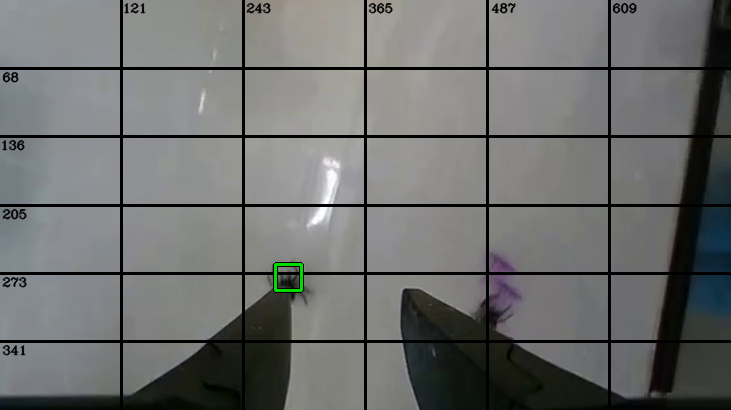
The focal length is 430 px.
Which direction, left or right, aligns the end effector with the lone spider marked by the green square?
left
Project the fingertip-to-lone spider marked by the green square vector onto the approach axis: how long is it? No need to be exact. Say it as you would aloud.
seven inches
